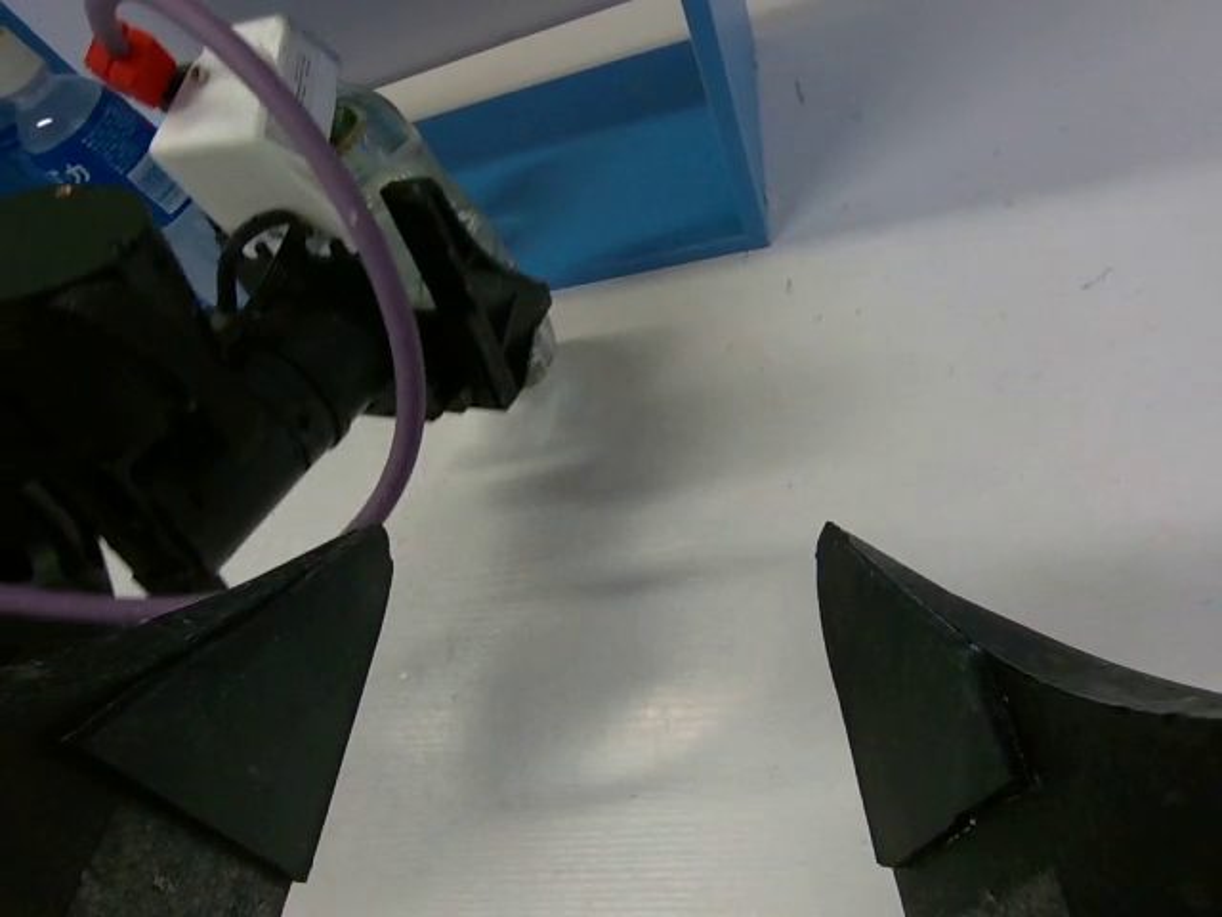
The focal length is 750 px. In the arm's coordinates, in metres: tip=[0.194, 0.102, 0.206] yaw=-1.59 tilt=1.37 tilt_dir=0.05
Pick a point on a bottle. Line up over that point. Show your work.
Bottle: at (83, 134)
Going straight down, the gripper lands at: (777, 709)
Gap right in the picture ~ -0.331 m
Gap up in the picture ~ 0.297 m
Picture right, in the arm's axes = (cos(yaw), sin(yaw)) = (cos(-1.59), sin(-1.59)) = (-0.019, -1.000)
Picture up, in the arm's axes = (-sin(yaw), cos(yaw)) = (1.000, -0.019)
Move = gap right * picture right + gap up * picture up = -0.331 * (-0.019, -1.000) + 0.297 * (1.000, -0.019) = (0.303, 0.325) m
New position = tip + move = (0.194, 0.102) + (0.303, 0.325) = (0.497, 0.427) m
Length of the move = sqrt(0.303**2 + 0.325**2) = 0.444 m
Lined up before the move (within 0.02 m)? 0.444 >= 0.02, so no
